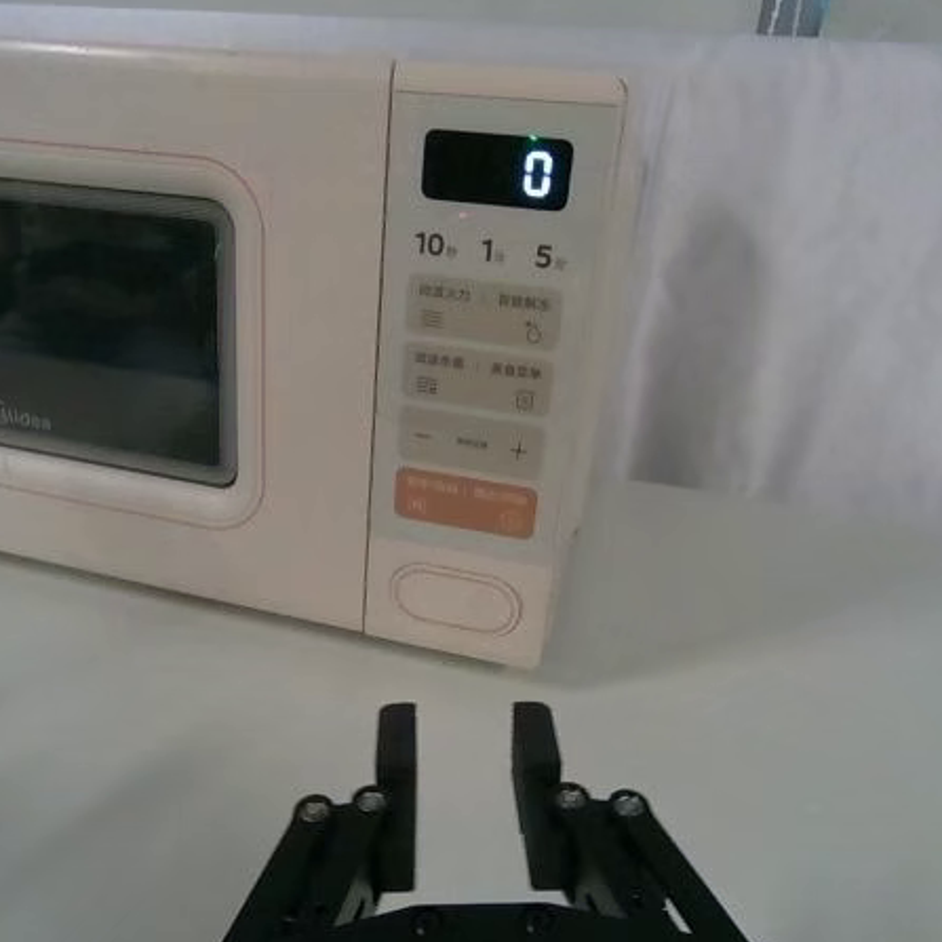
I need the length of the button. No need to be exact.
6cm
